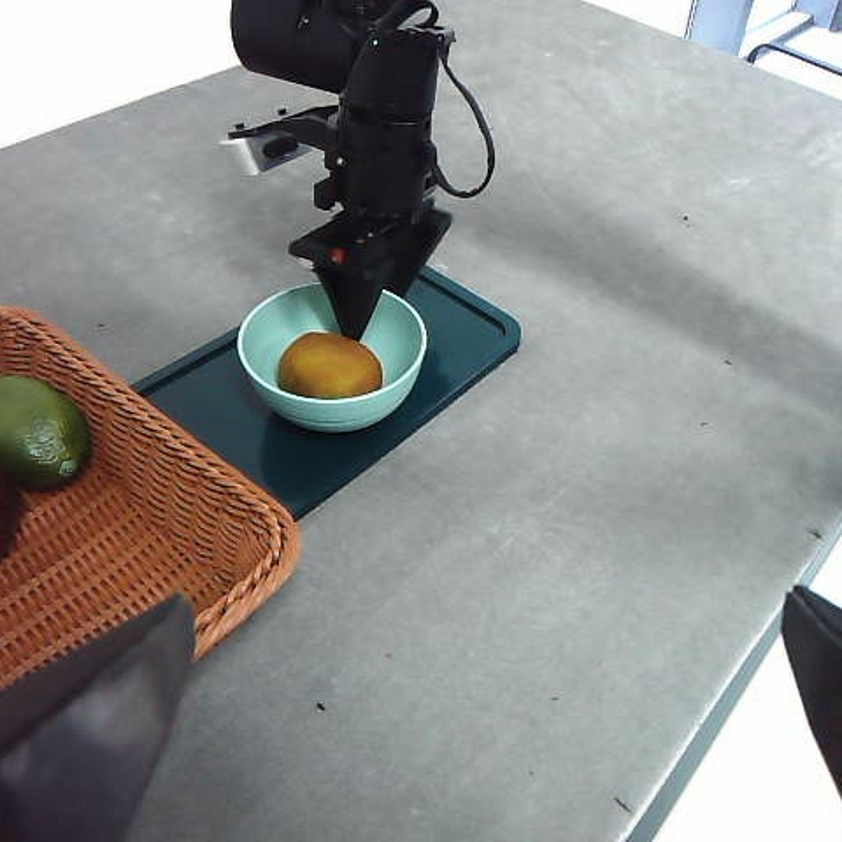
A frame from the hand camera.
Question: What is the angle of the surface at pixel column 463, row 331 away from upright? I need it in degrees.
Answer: 89°

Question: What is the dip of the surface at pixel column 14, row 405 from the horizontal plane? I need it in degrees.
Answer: 5°

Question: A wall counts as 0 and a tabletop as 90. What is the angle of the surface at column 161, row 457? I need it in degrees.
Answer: 23°

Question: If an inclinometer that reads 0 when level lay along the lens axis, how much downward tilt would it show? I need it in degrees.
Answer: 47°

